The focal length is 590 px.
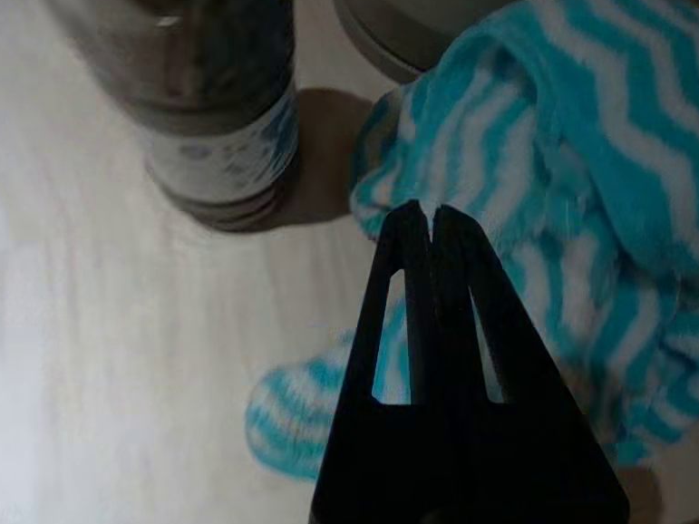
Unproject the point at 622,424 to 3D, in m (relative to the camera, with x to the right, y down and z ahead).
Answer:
(0.097, 0.058, 0.203)

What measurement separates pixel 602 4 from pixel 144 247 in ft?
0.69

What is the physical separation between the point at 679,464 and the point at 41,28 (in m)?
0.37

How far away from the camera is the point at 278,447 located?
24.0 cm

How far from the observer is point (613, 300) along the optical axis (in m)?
0.18

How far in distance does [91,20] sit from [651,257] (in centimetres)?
15.6

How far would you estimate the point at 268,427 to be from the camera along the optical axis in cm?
24.1

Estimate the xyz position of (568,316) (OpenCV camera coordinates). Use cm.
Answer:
(6.5, 1.6, 17.0)

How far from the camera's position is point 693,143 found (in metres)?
0.15

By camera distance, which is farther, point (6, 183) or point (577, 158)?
point (6, 183)

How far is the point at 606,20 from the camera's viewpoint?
0.541 feet

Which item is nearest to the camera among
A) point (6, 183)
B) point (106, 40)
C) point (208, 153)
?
point (106, 40)

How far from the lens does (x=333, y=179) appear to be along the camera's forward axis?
28.4 cm

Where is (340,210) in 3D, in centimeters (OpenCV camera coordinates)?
(-0.4, -2.5, 28.1)

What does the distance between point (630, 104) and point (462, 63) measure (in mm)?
58

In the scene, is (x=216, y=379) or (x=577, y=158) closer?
(x=577, y=158)

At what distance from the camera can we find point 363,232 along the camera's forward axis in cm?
27.4

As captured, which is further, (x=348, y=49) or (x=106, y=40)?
(x=348, y=49)

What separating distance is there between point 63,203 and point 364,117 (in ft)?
0.48

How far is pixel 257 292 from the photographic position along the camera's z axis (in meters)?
0.27

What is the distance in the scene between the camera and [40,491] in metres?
0.24

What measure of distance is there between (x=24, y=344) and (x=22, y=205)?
0.210 feet

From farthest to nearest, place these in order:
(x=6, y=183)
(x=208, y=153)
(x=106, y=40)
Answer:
(x=6, y=183), (x=208, y=153), (x=106, y=40)
